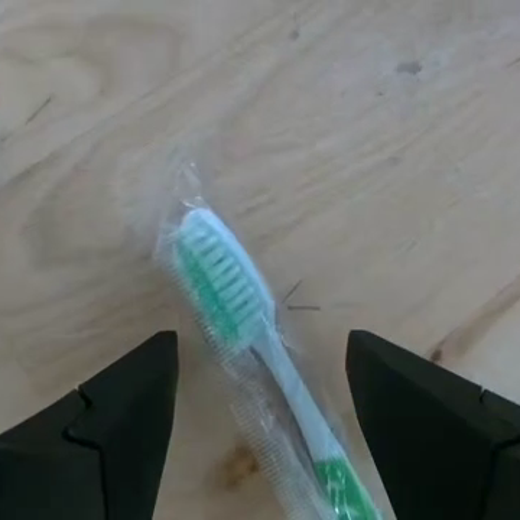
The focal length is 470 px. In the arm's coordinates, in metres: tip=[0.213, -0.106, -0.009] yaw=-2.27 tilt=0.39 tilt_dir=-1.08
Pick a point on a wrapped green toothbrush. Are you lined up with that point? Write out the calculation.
Wrapped green toothbrush: pixel (249, 347)
Going straight down, the gripper lands at: (257, 344)
Error right in the picture ≈ -0.002 m
Error up in the picture ≈ -0.001 m
Picture right, in the arm's axes = (cos(yaw), sin(yaw)) = (cos(-2.27), sin(-2.27)) = (-0.644, -0.765)
Picture up, in the arm's axes = (-sin(yaw), cos(yaw)) = (0.765, -0.644)
Move = error right × picture right + error up × picture up = -0.002 × (-0.644, -0.765) + (-0.001) × (0.765, -0.644) = (0.001, 0.002) m
Target = tip + move = (0.213, -0.106) + (0.001, 0.002) = (0.214, -0.104) m
Length of the move = √(0.001² + 0.002²) = 0.002 m
Lined up (within 0.02 m)? 0.002 < 0.02, so yes
